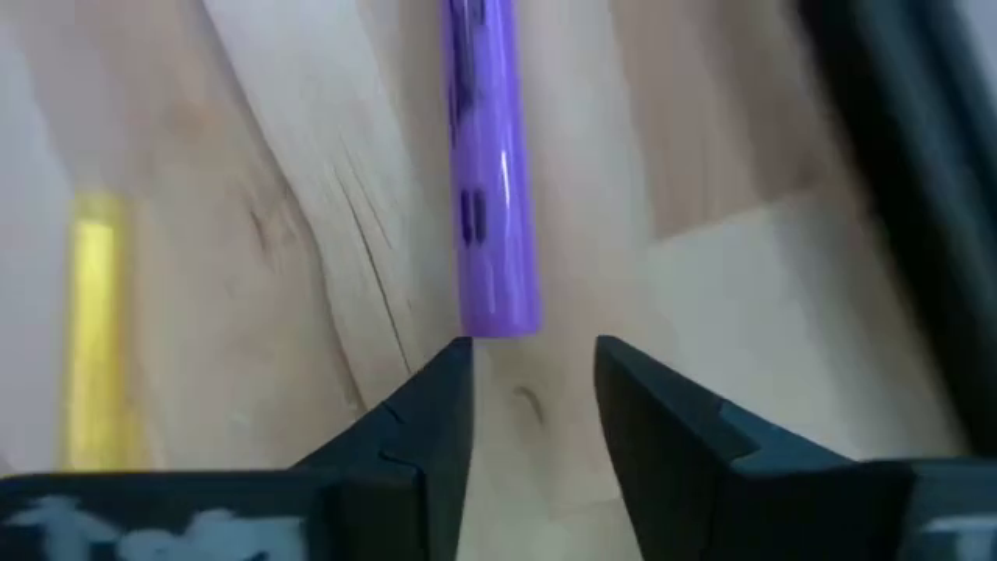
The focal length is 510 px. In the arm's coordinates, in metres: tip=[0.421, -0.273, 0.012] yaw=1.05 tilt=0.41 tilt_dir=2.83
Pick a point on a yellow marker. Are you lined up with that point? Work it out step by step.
Yellow marker: at (102, 449)
Spot straight below the gripper: (544, 356)
Gap right in the image ≈ -0.106 m
Gap up in the image ≈ -0.024 m
Image right, in the arm's axes = (cos(yaw), sin(yaw)) = (cos(1.05), sin(1.05)) = (0.498, 0.867)
Image up, in the arm's axes = (-sin(yaw), cos(yaw)) = (-0.867, 0.498)
Move = gap right · image right + gap up · image up = -0.106 · (0.498, 0.867) + (-0.024) · (-0.867, 0.498) = (-0.032, -0.104) m
New position = tip + move = (0.421, -0.273) + (-0.032, -0.104) = (0.389, -0.377) m
Distance to move = √((-0.032)² + (-0.104)²) = 0.109 m
Lined up (within 0.02 m)? 0.109 ≥ 0.02, so no
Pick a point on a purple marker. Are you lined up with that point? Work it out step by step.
Purple marker: at (493, 208)
Spot straight below the gripper: (544, 356)
Gap right in the image ≈ -0.012 m
Gap up in the image ≈ 0.032 m
Image right, in the arm's axes = (cos(yaw), sin(yaw)) = (cos(1.05), sin(1.05)) = (0.498, 0.867)
Image up, in the arm's axes = (-sin(yaw), cos(yaw)) = (-0.867, 0.498)
Move = gap right · image right + gap up · image up = -0.012 · (0.498, 0.867) + 0.032 · (-0.867, 0.498) = (-0.034, 0.006) m
New position = tip + move = (0.421, -0.273) + (-0.034, 0.006) = (0.387, -0.267) m
Distance to move = √((-0.034)² + 0.006²) = 0.035 m
Lined up (within 0.02 m)? 0.035 ≥ 0.02, so no
